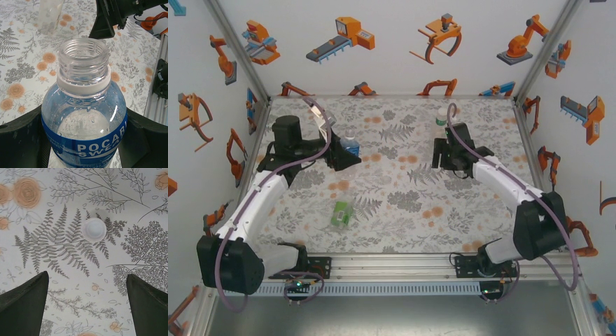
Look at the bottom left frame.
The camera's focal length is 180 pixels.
how far sideways is the white cap at (94, 229) from the tool tip Right: 8 mm
How far is it, along the gripper's heading, from the fingertips to the white cap at (94, 229)? 86 mm
